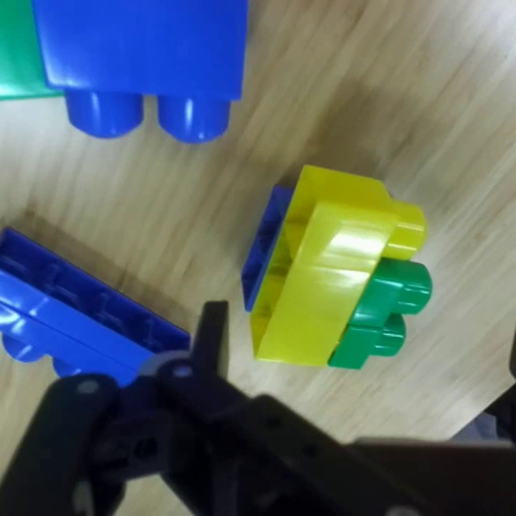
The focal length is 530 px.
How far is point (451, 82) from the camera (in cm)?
24.1
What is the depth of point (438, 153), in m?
0.263
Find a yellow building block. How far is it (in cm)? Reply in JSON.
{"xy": [348, 226], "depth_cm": 20.0}
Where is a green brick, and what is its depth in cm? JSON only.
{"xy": [396, 296], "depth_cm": 23.0}
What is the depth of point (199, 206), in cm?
26.6
